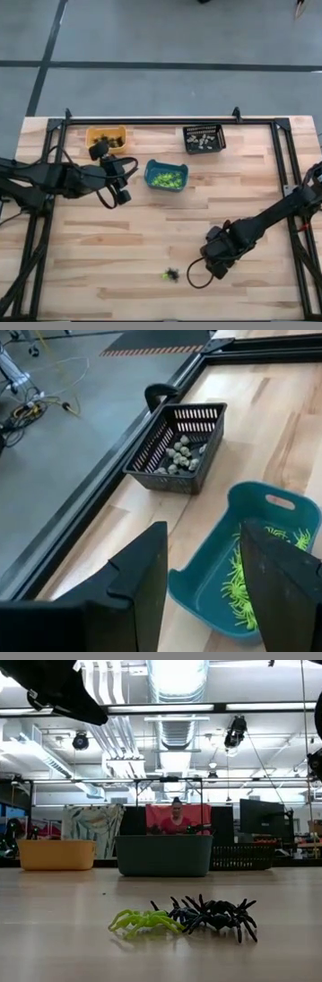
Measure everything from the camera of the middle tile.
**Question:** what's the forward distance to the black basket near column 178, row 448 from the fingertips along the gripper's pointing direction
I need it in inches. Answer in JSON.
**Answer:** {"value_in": 15.5}

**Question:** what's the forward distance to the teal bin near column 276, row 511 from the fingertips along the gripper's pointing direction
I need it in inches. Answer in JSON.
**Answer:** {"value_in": 8.8}

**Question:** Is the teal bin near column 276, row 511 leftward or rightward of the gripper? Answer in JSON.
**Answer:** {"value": "right"}

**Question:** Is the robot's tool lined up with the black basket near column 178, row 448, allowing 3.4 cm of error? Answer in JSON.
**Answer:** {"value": false}

